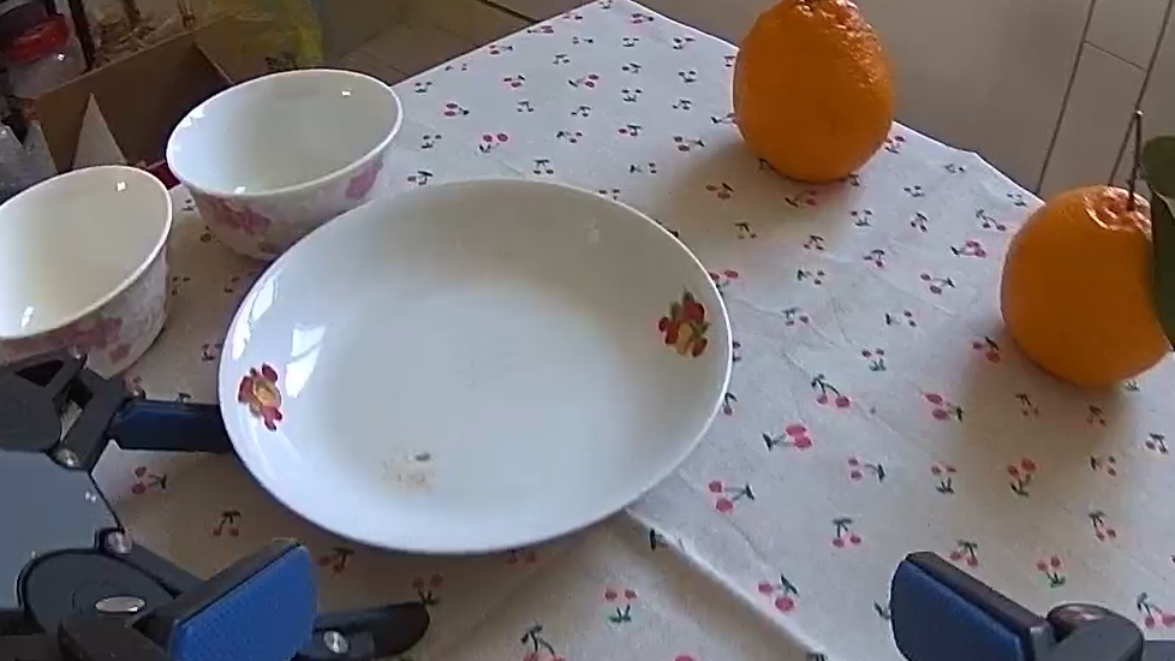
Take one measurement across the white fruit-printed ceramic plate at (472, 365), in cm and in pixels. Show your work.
Physical span ≈ 18.2 cm
Edge pixels: (219, 392), (730, 341)
Span in the image = √((730 - 219)² + (392 - 341)²) = 514 px
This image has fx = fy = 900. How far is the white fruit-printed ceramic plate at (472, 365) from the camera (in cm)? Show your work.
Depth = focal length · physical span / span in the image = 900 · 18.2 / 514 = 31.9 cm
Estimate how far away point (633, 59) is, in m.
0.523
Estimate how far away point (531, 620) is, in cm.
27.2
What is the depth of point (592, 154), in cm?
45.2
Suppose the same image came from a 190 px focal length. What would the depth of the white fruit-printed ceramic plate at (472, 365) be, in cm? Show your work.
Depth = focal length · physical span / span in the image = 190 · 18.2 / 514 = 6.7 cm
